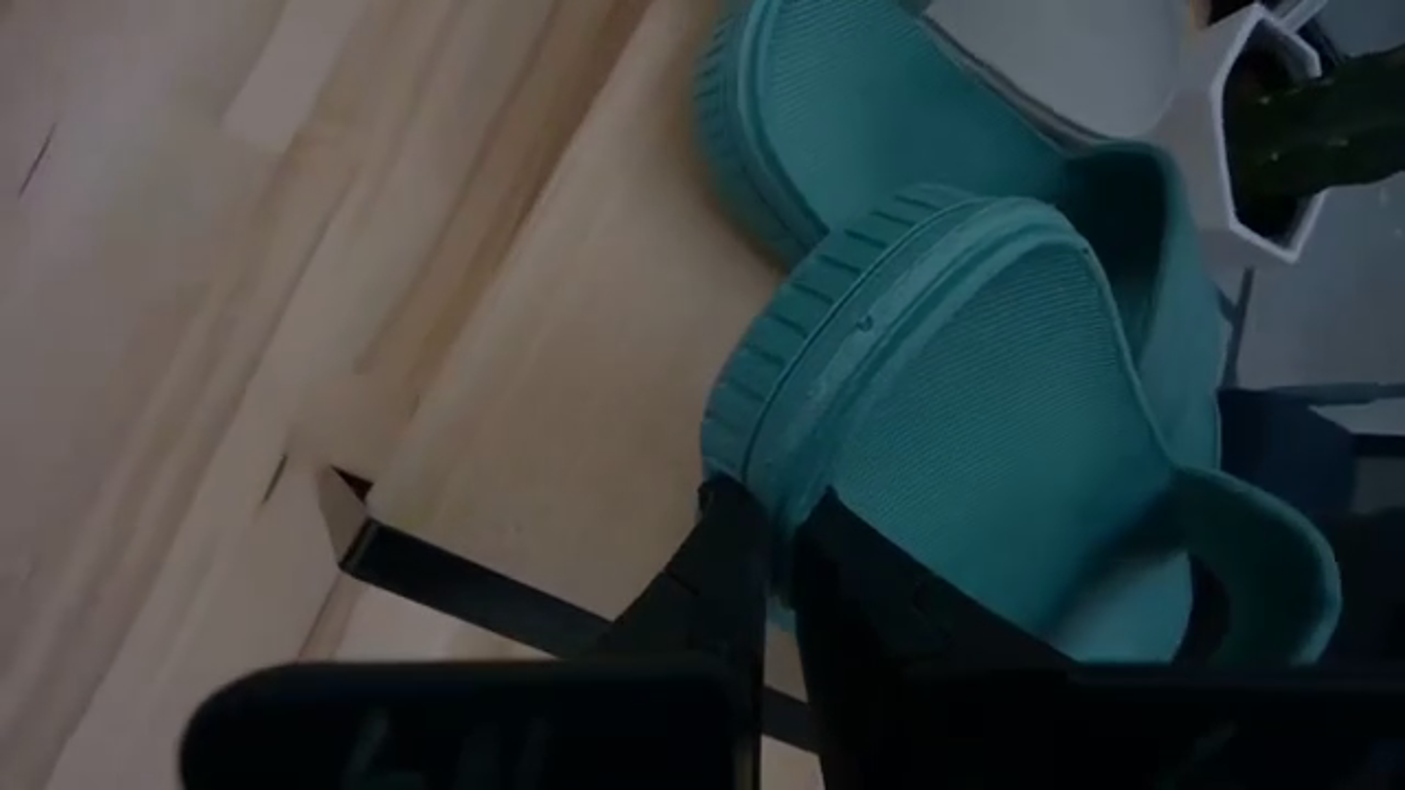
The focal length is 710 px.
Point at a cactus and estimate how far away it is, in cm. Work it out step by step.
Position in the image: (1313, 132)
Endpoints: (1310, 80), (1334, 185)
Span in pixels = √((1334 - 1310)² + (185 - 80)²) = 108 px
Real span ≈ 5.8 cm
Distance = focal length × real span / span in pixels = 710 × 5.8 / 108 = 38.1 cm
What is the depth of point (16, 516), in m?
0.24
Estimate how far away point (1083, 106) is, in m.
0.25
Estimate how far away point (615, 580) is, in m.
0.19
